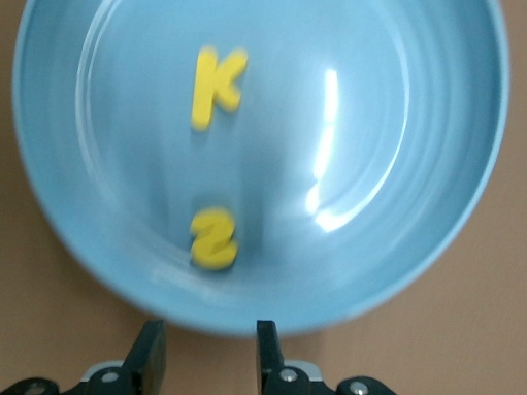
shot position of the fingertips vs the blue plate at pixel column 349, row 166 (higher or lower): lower
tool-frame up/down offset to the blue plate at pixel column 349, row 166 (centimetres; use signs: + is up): 7.2
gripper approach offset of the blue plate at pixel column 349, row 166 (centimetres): 2.1
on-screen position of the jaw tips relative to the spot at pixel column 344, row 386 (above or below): above
